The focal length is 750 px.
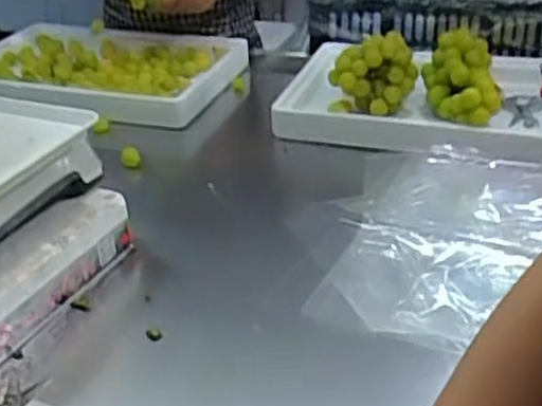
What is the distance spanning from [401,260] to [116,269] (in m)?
0.334

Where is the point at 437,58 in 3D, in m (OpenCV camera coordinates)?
(0.255, -0.219, 1.173)

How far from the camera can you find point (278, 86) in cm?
151.6

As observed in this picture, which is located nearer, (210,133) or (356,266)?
(356,266)

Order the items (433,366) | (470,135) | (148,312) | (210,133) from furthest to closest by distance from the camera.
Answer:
(210,133), (470,135), (148,312), (433,366)

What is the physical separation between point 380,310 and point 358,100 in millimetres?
476

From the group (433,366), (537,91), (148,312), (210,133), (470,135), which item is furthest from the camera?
(210,133)

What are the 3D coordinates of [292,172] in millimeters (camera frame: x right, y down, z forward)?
(34, -46, 1175)

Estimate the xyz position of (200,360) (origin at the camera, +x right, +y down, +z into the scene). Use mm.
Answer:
(-71, 159, 752)

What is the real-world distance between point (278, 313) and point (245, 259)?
13.4 cm

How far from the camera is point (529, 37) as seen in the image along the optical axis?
1.406 metres

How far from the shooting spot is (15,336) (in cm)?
77.9

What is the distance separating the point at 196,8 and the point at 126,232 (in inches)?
26.59

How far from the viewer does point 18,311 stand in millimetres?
775

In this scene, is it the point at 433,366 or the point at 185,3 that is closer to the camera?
the point at 433,366

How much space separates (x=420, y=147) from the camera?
1.099 meters

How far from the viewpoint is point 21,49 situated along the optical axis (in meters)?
1.541

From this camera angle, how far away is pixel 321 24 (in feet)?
4.980

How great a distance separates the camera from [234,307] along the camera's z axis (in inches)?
32.85

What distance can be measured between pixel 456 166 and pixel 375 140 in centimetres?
13.2

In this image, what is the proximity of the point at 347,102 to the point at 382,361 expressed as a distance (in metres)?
0.543

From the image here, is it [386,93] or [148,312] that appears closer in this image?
[148,312]

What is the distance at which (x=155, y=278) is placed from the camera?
0.894 metres
